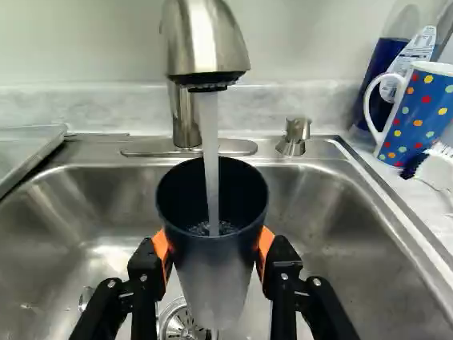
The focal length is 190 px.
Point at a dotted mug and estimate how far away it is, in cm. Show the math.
Location: (427, 102)
Edge pixels: (412, 63), (412, 157)
Size in pixels = 157 - 63 = 94 px
Physical size ≈ 13.5 cm
Distance = focal length × physical size / size in pixels = 190 × 13.5 / 94 = 27.3 cm
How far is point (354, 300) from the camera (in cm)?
28.8
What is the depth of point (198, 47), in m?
0.100
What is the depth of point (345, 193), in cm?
30.5
